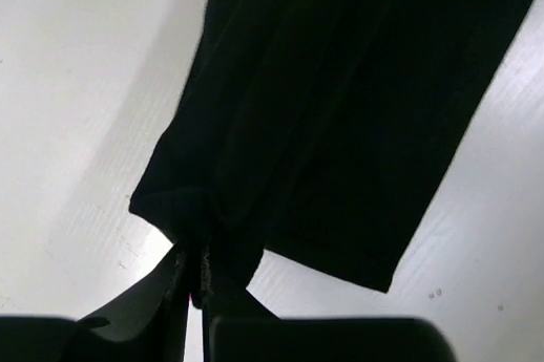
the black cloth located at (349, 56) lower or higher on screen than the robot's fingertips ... higher
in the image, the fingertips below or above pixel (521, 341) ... above
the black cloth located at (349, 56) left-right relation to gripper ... right
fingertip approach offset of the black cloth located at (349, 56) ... 12.9 cm
